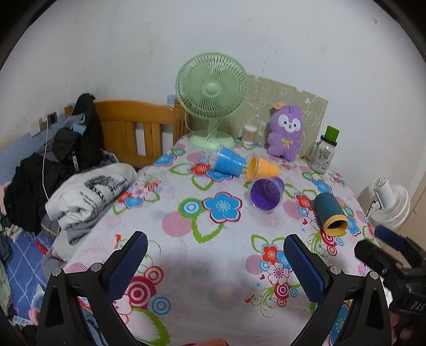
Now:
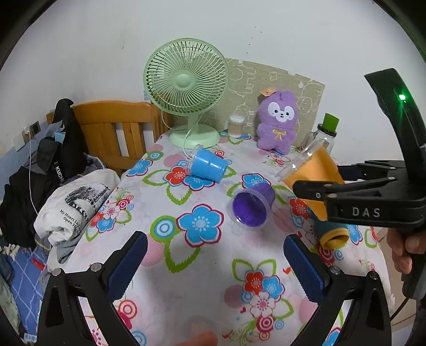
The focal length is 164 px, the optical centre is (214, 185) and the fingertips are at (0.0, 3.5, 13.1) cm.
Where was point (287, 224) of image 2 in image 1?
[294, 212]
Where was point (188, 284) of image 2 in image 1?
[214, 252]
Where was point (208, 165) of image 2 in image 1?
[231, 161]
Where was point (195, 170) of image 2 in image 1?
[218, 164]
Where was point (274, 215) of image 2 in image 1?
[283, 204]
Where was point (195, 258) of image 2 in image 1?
[219, 231]
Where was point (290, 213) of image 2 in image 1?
[296, 205]
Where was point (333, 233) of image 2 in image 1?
[335, 219]
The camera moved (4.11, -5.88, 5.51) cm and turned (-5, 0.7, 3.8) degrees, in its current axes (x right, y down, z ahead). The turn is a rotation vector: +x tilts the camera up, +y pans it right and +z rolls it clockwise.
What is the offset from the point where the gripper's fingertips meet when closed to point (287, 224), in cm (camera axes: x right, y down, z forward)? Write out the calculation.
Same point in image 1: (294, 212)
Lens distortion: small
With the camera's turn undone = (294, 212) rotated by (5, -0.7, -3.8) degrees = (292, 192)
Parallax in y = 192 - 224 = -32 px
Pixels from centre = 192 - 185 = 7 px
Depth = (focal length × move down - pixels from centre × move ahead) / parallax = (164 × (-5.88) - 7 × 5.51) / (-32) = (-964.32 - 38.57) / (-32) = -1002.89 / (-32) = 31.3 cm
Right of the camera ≈ 15.1 cm
Down from the camera ≈ 8.0 cm
Offset = (right, down, depth) - fingertips = (15.1, 8.0, 31.3) - (0.0, 3.5, 13.1) = (15.1, 4.5, 18.2) cm
Between the fingers? no
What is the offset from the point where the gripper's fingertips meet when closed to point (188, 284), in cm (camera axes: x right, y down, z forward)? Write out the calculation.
Same point in image 1: (214, 252)
Lens distortion: too large to triangulate
Depth ≈ 21.0 cm
Right of the camera ≈ -3.9 cm
Down from the camera ≈ 14.7 cm
Offset = (right, down, depth) - fingertips = (-3.9, 14.7, 21.0) - (0.0, 3.5, 13.1) = (-3.9, 11.2, 7.9) cm
Between the fingers? no
